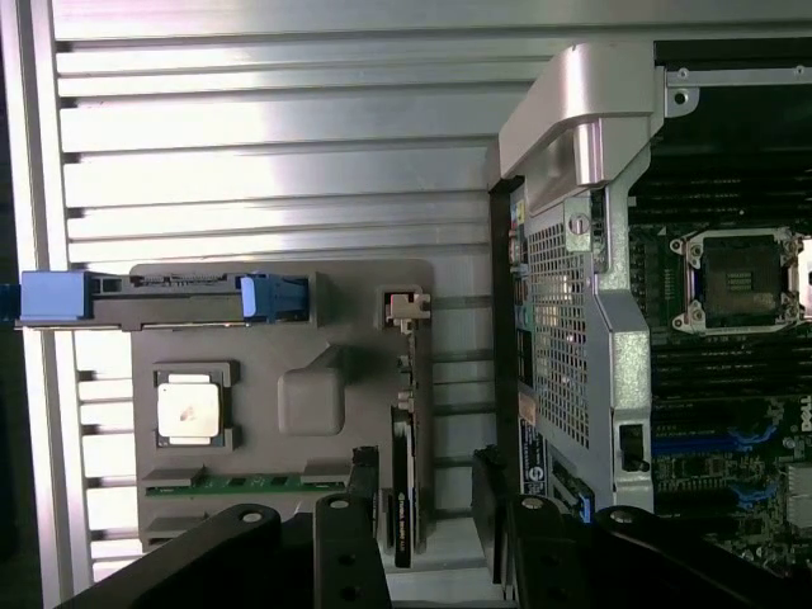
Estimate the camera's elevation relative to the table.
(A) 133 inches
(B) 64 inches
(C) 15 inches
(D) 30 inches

C

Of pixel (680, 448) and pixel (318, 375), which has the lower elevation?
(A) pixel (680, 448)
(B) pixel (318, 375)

A

